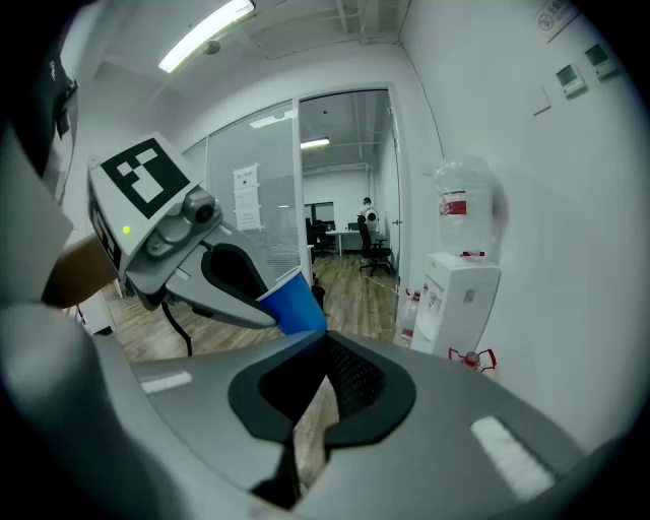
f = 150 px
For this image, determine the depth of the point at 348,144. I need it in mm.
Approximately 3294 mm
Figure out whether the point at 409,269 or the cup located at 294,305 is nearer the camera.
The cup located at 294,305
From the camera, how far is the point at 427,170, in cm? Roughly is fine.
Approximately 103 cm
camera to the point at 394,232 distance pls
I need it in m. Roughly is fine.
Approximately 2.70 m
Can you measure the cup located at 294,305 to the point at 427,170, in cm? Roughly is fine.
Approximately 143 cm
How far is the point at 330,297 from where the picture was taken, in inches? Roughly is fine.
Approximately 86 in
